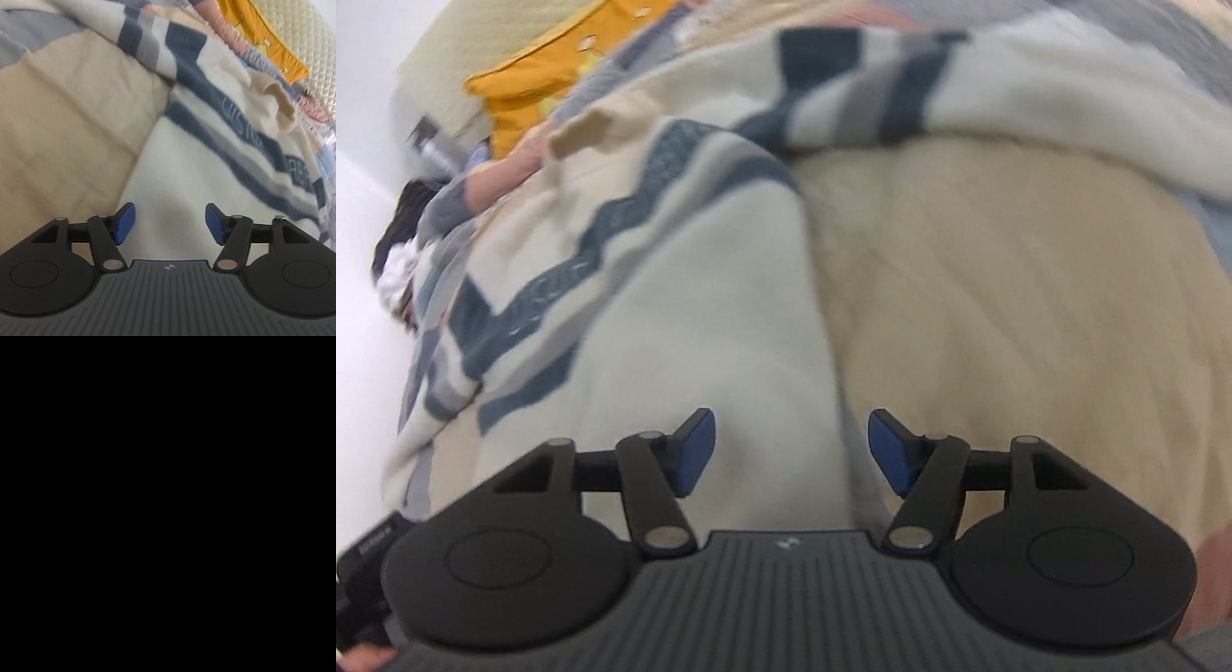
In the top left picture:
[INFO] the patchwork-patterned quilt near <331, 155> distance to camera: 669 millimetres
[INFO] distance camera to the point at <143, 203>: 183 millimetres
[INFO] depth margin the mustard-yellow cloth near <272, 44> over the beige quilted bedcover near <49, 134>: 566 millimetres
[INFO] the point at <108, 94> camera distance: 217 millimetres
[INFO] deeper object, the point at <35, 59> vs the point at <287, 266>: the point at <35, 59>
[INFO] camera range to the point at <240, 124>: 342 millimetres
[INFO] 3D dist the patchwork-patterned quilt near <331, 155> to the mustard-yellow cloth near <272, 44>: 619 millimetres
